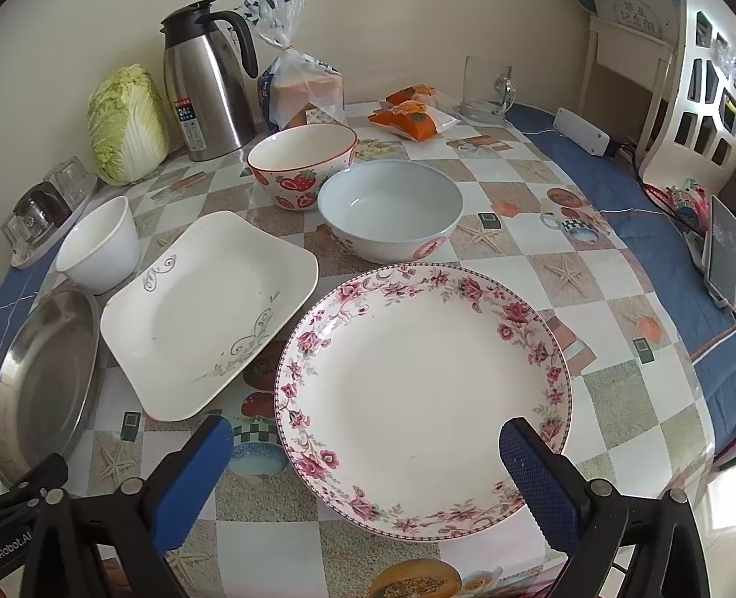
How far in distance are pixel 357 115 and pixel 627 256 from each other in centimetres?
46.4

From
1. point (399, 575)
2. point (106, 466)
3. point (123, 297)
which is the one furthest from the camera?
point (123, 297)

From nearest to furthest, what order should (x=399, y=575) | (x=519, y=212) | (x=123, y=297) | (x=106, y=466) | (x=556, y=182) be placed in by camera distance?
(x=399, y=575), (x=106, y=466), (x=123, y=297), (x=519, y=212), (x=556, y=182)

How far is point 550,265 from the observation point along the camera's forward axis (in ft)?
0.867

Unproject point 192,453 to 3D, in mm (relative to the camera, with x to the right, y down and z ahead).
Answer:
(-50, 43, 73)

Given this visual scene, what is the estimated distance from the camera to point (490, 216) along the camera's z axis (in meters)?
0.307

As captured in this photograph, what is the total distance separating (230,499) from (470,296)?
214mm

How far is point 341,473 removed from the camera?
0.526 feet

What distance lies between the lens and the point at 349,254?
11.07 inches

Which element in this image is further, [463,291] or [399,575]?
[463,291]

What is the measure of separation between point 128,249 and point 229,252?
134 mm

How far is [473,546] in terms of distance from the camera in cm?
13.5

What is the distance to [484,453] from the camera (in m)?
0.168

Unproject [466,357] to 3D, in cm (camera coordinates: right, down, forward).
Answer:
(6.7, 3.9, 20.9)

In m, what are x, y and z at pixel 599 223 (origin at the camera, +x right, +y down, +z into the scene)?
(0.276, -0.097, 0.305)

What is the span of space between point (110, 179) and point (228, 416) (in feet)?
1.650

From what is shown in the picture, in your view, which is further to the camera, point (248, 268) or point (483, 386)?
point (248, 268)

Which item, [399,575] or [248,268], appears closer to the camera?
[399,575]

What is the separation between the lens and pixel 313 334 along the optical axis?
0.208 metres

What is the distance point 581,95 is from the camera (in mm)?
502

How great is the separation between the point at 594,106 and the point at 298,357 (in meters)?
0.833

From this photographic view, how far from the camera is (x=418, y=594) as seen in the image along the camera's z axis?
0.120 meters

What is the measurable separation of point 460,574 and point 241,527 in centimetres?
13.3
